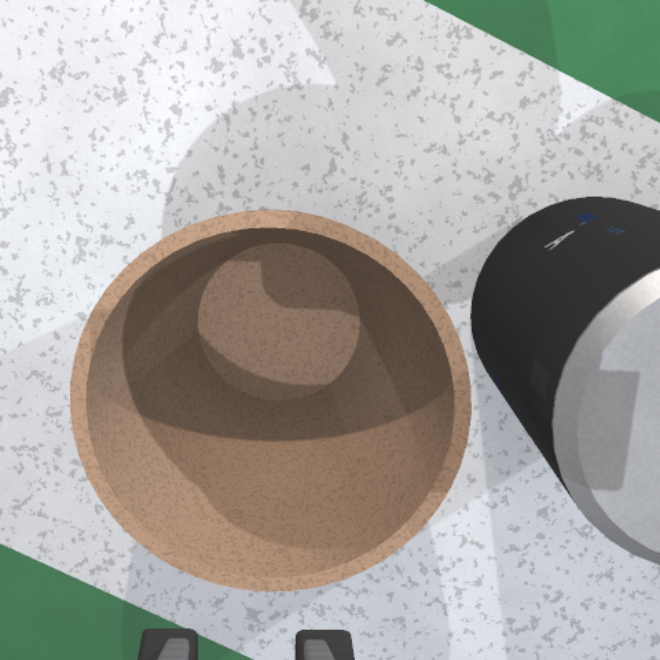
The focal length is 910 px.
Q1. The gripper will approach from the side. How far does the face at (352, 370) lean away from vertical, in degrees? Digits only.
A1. 15

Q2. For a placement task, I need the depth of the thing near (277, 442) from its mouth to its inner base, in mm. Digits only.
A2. 86

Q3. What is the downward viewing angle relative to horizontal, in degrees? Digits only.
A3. 76

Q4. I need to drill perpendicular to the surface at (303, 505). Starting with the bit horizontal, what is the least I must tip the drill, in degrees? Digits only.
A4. 10

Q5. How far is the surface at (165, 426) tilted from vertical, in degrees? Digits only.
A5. 12

